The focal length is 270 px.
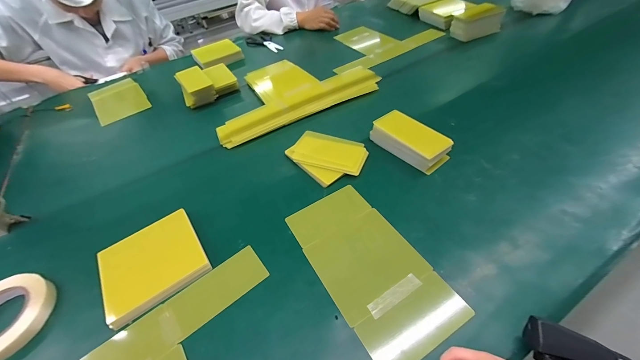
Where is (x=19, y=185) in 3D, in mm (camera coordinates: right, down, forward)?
(-666, 11, 597)

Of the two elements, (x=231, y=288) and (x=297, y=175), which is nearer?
(x=231, y=288)

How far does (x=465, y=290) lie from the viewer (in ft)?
1.165

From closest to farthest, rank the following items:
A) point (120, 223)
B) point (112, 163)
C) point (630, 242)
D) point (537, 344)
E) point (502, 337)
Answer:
point (537, 344), point (502, 337), point (630, 242), point (120, 223), point (112, 163)

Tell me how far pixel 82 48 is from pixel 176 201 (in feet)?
2.756

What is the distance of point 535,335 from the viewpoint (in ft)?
0.937

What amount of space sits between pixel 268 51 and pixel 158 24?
1.621 ft

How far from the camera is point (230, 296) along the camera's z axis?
0.386 metres

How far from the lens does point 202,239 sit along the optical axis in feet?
1.521

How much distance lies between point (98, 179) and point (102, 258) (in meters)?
0.277

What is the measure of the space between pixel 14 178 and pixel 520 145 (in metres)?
1.102

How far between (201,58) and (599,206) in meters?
1.050

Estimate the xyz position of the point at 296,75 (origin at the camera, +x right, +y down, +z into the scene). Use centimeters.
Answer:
(-6.9, -29.9, 77.6)

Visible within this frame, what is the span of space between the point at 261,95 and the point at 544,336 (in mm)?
714

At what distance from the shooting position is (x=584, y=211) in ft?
1.360

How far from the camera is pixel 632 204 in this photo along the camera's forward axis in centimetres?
41.7

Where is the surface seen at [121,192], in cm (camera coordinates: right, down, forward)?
(-42.3, 2.6, 57.3)

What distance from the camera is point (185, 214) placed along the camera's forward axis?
1.549 ft

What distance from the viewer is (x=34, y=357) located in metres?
0.363

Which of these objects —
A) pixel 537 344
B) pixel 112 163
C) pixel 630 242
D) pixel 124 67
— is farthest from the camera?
pixel 124 67

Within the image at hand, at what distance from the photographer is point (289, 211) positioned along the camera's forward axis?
480 mm

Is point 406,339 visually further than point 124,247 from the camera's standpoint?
No
